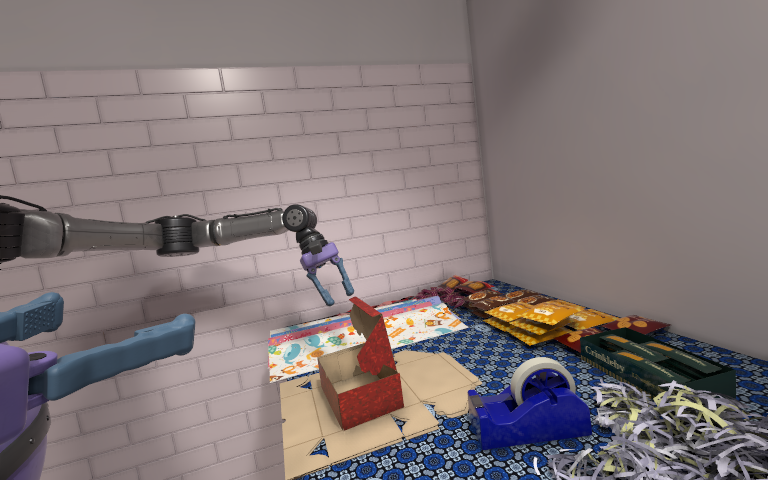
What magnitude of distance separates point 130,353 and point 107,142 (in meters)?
1.106

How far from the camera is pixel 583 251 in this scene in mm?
1020

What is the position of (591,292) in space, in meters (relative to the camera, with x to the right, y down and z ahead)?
(0.613, 0.155, 1.017)

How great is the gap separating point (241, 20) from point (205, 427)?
135.9 cm

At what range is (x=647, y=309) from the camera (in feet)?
2.840

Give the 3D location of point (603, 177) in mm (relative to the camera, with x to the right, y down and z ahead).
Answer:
(587, -167, 920)

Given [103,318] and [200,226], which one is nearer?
[200,226]

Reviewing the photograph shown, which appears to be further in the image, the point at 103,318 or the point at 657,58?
the point at 103,318

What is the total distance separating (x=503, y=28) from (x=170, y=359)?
1573 mm

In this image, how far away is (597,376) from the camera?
676 mm

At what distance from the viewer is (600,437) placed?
1.711 feet

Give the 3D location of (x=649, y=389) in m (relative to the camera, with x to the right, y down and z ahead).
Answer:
(0.454, 0.256, 0.589)

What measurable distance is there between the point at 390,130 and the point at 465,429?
3.363ft

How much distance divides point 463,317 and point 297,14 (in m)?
1.148

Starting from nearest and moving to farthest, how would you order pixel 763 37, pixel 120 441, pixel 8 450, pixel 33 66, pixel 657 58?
pixel 8 450
pixel 763 37
pixel 657 58
pixel 33 66
pixel 120 441

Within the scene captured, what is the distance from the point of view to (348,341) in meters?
0.998

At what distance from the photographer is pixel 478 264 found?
1448 mm

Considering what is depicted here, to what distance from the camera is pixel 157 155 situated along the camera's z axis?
3.510 ft

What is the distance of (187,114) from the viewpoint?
1089mm

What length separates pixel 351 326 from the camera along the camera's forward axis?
3.480 feet

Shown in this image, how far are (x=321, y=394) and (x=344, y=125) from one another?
0.895m

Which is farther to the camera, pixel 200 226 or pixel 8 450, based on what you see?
pixel 200 226

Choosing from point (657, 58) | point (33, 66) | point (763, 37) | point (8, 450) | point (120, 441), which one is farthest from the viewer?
point (120, 441)
